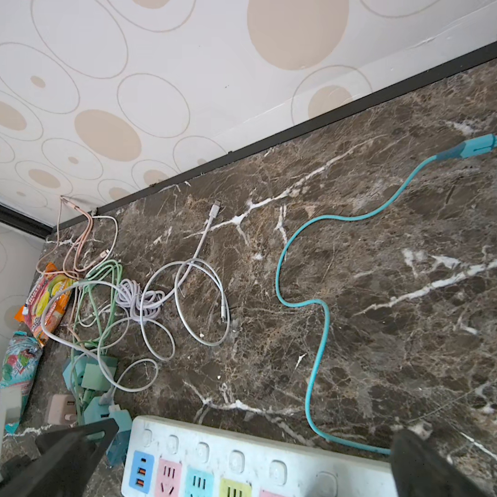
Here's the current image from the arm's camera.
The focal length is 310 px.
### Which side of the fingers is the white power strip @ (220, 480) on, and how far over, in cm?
Something like 1.6 cm left.

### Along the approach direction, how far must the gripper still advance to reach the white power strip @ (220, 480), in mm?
Looks like 111 mm.

